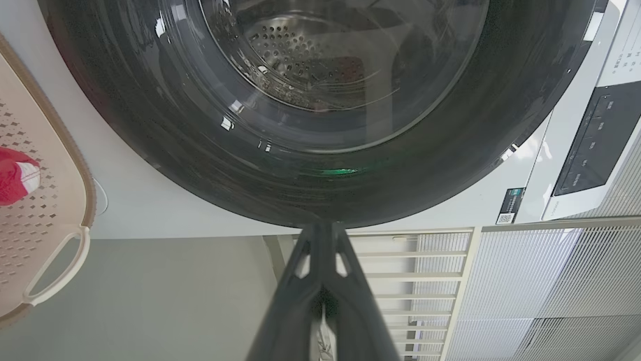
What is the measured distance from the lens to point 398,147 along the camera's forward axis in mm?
424

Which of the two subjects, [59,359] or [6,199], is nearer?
[6,199]

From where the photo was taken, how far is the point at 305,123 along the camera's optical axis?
0.445m

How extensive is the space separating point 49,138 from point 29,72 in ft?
0.267

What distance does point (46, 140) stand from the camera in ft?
1.380

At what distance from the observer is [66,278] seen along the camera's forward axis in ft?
1.305

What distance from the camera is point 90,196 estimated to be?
463 millimetres

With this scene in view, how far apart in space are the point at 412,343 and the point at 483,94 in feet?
6.776

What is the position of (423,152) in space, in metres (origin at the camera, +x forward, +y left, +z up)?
(0.409, -0.124, 0.033)

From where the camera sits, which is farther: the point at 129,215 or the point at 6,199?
the point at 129,215

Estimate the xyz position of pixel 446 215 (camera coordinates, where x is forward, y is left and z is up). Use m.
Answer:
(0.445, -0.168, -0.047)

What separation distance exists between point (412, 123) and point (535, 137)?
0.443 ft

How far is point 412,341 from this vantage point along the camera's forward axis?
6.631 ft

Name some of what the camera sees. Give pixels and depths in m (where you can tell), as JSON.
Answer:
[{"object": "door", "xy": [154, 127]}, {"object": "basket", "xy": [56, 164], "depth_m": 0.437}]

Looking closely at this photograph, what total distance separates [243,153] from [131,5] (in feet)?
0.629

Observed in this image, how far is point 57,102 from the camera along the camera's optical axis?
1.342 ft

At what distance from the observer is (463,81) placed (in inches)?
14.52
